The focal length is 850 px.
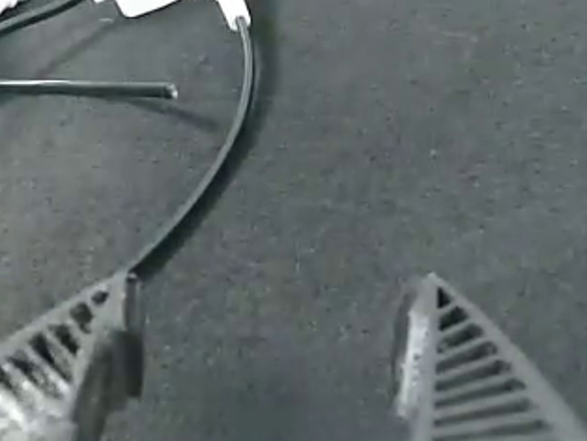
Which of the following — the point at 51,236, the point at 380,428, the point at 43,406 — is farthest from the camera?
the point at 51,236

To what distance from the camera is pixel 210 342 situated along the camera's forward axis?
22.3 centimetres

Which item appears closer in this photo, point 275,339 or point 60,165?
point 275,339

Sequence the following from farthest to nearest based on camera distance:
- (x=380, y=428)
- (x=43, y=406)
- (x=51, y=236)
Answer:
(x=51, y=236), (x=380, y=428), (x=43, y=406)

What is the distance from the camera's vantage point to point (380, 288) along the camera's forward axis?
218 millimetres

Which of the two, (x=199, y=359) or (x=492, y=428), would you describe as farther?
(x=199, y=359)

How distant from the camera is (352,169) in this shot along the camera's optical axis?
238mm

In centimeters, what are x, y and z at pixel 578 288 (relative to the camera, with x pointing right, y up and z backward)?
(6.4, -1.5, -20.5)

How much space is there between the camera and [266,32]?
0.901ft

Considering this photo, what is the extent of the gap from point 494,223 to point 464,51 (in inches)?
2.26

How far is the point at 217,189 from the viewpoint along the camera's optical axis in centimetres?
24.7

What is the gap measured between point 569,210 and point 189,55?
130 millimetres

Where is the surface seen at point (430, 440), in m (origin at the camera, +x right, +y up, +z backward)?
(0.016, -0.026, -0.107)

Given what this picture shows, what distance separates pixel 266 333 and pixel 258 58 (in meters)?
0.095

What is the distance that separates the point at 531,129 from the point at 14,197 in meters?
0.158

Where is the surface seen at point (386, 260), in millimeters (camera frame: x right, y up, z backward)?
(23, -10, -221)

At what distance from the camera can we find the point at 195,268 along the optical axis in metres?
0.236

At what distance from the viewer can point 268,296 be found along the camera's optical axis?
0.225m

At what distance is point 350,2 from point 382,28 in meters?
0.017

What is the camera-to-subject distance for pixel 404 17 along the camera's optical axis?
0.261 m

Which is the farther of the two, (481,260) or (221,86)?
(221,86)

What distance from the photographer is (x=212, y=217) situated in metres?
0.243

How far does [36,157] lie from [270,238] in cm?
9.2
